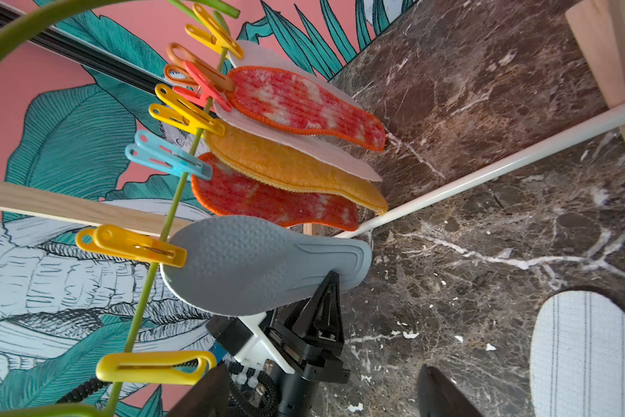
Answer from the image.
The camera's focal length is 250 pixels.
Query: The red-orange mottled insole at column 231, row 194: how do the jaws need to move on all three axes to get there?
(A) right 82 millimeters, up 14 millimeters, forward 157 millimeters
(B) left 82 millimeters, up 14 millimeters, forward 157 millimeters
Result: B
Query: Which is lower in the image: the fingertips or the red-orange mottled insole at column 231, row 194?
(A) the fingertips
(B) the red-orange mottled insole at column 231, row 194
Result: A
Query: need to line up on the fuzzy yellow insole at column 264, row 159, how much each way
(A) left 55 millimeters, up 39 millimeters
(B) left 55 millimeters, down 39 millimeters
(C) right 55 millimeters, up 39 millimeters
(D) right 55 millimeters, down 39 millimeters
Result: A
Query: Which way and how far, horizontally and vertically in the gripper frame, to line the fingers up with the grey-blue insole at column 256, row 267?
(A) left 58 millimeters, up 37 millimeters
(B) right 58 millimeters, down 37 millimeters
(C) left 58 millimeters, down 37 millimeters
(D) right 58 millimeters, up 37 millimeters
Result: C
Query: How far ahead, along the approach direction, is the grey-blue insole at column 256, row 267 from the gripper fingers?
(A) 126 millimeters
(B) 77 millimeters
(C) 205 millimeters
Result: A
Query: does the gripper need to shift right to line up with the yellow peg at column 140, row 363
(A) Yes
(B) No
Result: B
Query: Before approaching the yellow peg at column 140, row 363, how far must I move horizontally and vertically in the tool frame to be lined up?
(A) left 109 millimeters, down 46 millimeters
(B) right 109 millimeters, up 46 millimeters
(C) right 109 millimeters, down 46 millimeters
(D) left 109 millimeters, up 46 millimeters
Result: A
